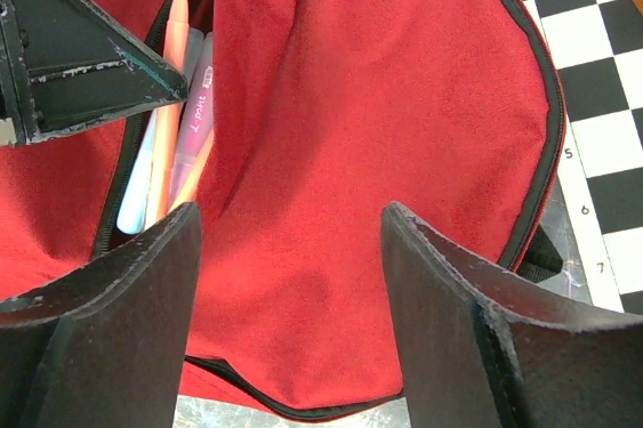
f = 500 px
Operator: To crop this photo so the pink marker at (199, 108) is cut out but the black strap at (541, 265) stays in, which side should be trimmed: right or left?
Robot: left
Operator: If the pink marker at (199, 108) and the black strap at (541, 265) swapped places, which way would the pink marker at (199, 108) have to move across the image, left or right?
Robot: right
